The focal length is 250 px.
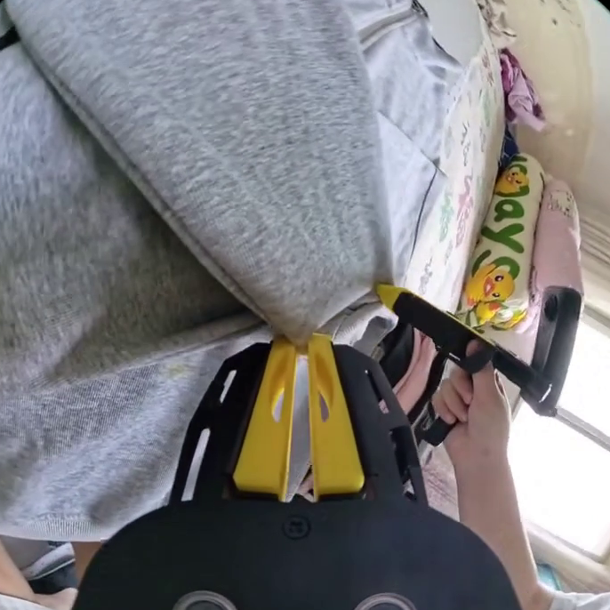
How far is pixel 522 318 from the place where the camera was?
96.3 centimetres

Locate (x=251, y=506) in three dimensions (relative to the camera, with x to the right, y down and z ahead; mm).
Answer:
(-13, 46, 45)

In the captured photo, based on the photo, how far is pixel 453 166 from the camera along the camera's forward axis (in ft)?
1.46

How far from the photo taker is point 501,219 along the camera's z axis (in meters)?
0.93

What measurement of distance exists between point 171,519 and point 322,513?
0.04m

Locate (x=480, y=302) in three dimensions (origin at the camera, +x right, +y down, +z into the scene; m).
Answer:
(0.831, -0.028, 1.013)

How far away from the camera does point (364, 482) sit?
57 mm

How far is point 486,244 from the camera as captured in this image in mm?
967

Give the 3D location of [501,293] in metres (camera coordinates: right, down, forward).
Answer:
(0.847, -0.068, 0.886)

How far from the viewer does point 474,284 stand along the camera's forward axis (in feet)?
3.27

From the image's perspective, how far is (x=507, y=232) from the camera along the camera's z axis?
89.4 cm

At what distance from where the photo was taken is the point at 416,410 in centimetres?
36.8

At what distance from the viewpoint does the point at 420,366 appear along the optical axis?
40.1 cm
